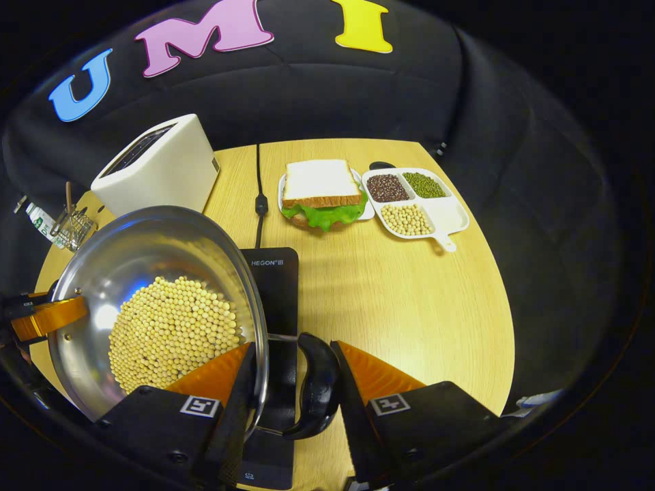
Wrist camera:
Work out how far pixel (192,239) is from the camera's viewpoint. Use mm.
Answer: The distance from the camera to pixel (192,239) is 179 millimeters.
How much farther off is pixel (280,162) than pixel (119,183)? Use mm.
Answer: The distance from the camera to pixel (280,162) exceeds that to pixel (119,183) by 254 millimeters.
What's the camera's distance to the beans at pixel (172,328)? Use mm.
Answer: In camera coordinates, the beans at pixel (172,328) has a depth of 167 millimeters.
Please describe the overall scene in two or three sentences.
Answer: A light wooden table stands before black fabric on which colourful letters are displayed. On the table are a black cooktop, a white appliance, a sandwich with lettuce, and a white divided dish holding different kinds of beans. In the foreground, a gripper with orange and black fingers is at the rim of a shiny metal pan containing pale yellow beans.
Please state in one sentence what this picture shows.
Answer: A gripper with orange and black fingers is positioned at a large metal pan holding pale yellow beans, above a wooden table set with food items.
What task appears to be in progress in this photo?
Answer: Handling a metal pan of beans
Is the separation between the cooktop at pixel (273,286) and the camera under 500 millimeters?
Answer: yes
